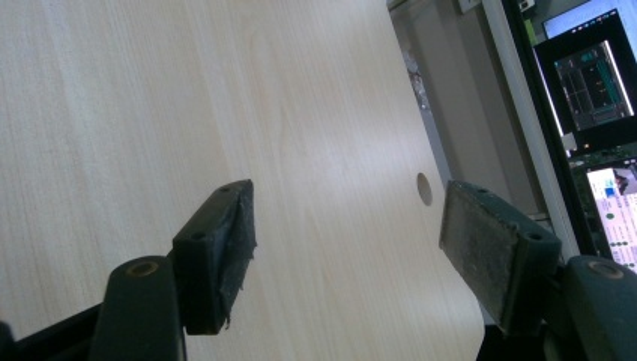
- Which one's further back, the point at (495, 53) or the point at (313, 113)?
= point at (495, 53)
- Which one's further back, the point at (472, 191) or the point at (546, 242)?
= point at (472, 191)
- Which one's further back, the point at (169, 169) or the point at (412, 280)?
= point at (412, 280)
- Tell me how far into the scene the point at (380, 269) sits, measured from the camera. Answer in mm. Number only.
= 329
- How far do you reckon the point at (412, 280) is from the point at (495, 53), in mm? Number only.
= 1436
